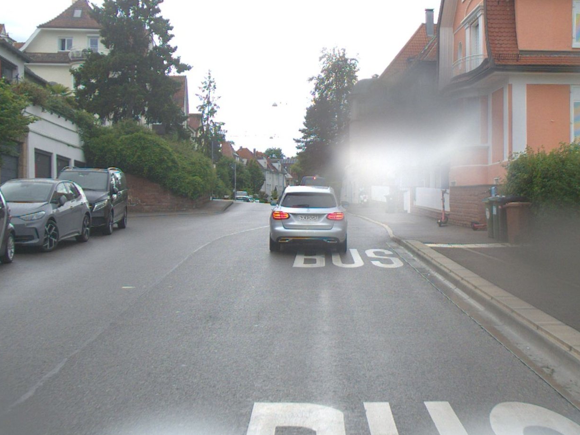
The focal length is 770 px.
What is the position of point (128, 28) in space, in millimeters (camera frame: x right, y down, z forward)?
(-9461, -10596, 45328)

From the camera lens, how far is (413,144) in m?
44.0

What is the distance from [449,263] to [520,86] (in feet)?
53.6

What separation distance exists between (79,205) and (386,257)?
312 inches

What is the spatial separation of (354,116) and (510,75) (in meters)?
34.0

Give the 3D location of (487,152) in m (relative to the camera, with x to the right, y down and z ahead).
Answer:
(7.94, -2.48, 30.40)

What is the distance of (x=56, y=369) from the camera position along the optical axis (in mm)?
6554

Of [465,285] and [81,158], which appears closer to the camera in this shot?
[465,285]

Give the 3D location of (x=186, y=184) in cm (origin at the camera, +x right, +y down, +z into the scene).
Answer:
(-530, -165, 3963)

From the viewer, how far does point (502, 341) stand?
766 centimetres

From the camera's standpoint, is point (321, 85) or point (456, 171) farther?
point (321, 85)

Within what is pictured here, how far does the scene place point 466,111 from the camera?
31166 millimetres

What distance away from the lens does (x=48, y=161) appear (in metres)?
33.0

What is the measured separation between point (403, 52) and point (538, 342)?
179ft

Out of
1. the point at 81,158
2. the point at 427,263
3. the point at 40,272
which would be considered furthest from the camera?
the point at 81,158

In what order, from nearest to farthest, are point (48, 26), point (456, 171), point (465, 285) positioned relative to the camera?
point (465, 285)
point (456, 171)
point (48, 26)

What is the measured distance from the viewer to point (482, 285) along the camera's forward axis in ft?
34.3

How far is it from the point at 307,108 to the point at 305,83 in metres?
3.40

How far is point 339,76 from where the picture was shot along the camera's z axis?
6966 cm

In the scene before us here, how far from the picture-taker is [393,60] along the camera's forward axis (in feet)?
194

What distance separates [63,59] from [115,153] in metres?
29.7

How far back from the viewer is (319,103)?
68.5 m
